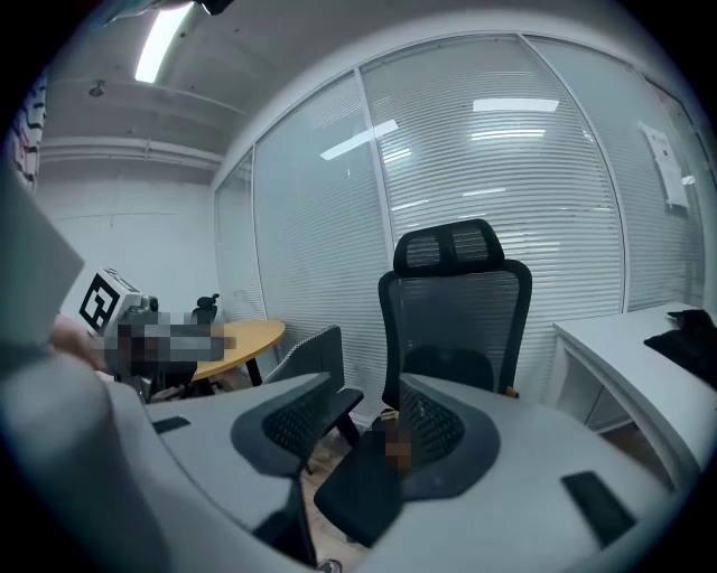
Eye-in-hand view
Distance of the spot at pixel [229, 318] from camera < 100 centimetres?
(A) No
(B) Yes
A
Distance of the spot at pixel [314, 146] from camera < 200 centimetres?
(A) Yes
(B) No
A
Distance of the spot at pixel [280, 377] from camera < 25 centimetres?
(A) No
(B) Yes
A
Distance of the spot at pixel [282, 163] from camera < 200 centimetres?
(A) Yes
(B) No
A
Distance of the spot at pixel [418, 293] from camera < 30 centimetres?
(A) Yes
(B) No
B
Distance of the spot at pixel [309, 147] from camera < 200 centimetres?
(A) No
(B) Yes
B
